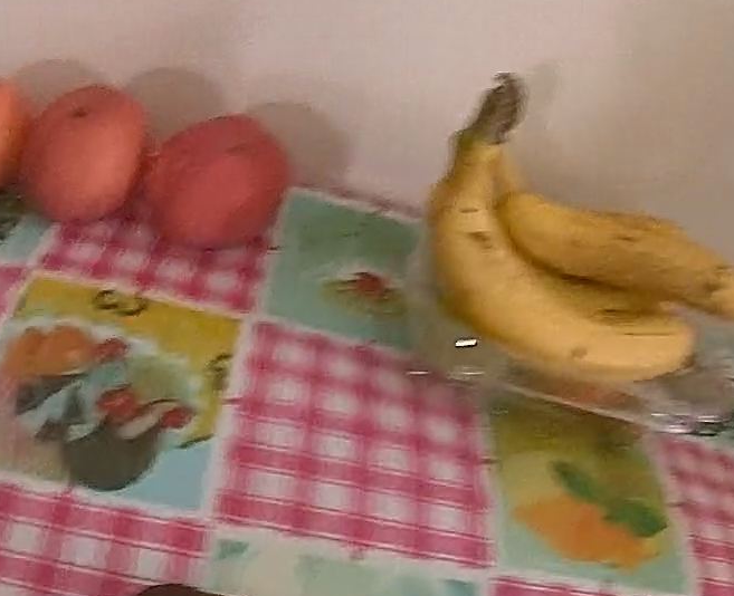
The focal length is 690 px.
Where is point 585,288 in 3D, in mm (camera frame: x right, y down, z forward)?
(120, -9, 368)

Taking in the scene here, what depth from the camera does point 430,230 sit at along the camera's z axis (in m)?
0.345

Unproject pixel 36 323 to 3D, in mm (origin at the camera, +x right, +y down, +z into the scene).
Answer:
(-161, 4, 311)

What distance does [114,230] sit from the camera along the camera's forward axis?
38.3 cm

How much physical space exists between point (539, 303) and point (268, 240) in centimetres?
17.1

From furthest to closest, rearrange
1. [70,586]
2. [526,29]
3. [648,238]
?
[526,29], [648,238], [70,586]

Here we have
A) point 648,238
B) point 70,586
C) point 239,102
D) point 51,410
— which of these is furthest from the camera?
point 239,102

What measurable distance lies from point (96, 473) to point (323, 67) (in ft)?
0.913

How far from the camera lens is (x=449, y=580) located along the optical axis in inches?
10.86

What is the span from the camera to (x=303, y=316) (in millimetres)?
372

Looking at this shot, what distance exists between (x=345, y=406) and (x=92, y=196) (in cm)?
18.2

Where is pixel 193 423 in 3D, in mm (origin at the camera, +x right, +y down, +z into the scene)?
(-78, 54, 298)

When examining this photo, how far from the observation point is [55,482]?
25.7cm

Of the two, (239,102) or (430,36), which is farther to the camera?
(239,102)

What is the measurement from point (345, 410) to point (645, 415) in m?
0.156

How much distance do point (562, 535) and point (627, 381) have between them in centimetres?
8.8

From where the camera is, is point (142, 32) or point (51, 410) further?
point (142, 32)

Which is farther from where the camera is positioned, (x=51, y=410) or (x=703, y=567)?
(x=703, y=567)

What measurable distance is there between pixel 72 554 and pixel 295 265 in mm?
214

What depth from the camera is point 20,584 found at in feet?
0.733

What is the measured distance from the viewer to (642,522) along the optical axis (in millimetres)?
332

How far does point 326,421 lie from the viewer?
1.046ft

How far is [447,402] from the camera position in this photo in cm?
35.8
